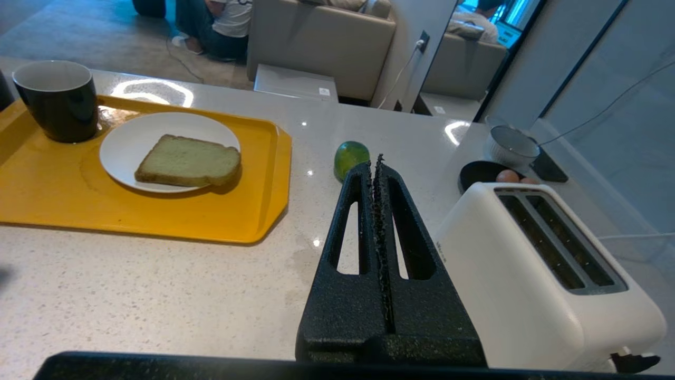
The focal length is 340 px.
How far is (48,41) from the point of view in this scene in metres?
2.133

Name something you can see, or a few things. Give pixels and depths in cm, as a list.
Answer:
- white two-slot toaster (549,275): 33.0 cm

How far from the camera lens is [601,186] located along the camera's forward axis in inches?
30.17

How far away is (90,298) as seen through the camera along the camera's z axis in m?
0.371

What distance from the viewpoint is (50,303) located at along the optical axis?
14.10 inches

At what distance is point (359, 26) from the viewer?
2028 millimetres

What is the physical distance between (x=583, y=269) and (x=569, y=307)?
2.78 inches

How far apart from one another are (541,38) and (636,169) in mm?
491

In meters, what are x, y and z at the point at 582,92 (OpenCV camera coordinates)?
(0.610, -0.248, 0.843)

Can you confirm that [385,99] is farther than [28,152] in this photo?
Yes

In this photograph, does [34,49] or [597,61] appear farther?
[34,49]

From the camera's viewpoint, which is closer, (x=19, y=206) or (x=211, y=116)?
(x=19, y=206)

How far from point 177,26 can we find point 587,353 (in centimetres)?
294.6

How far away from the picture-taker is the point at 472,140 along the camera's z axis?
32.77 inches

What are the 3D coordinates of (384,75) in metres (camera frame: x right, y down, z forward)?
(0.298, -0.759, 2.224)

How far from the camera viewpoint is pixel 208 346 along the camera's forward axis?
1.197 ft

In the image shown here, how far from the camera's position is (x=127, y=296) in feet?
1.253

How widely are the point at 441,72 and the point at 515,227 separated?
2173 mm
